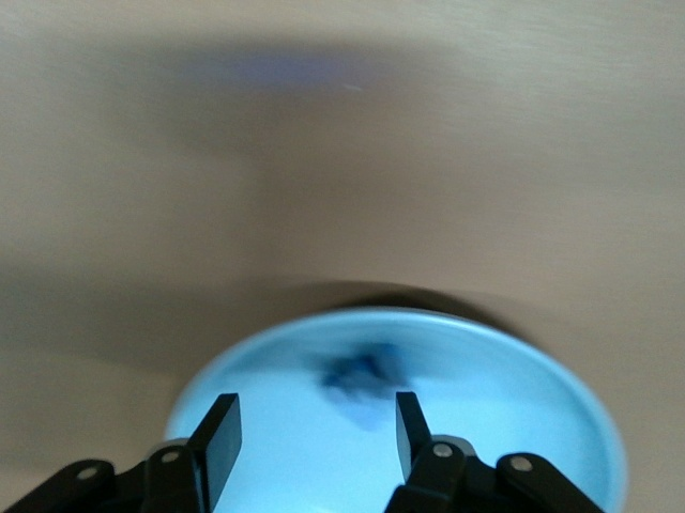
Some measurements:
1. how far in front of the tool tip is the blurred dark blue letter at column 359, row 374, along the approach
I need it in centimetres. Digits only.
1.5
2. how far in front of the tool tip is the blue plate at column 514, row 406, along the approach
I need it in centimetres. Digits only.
1.1
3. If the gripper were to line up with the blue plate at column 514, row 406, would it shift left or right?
right
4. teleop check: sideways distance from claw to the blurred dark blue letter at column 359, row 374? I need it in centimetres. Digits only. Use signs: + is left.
-1.7
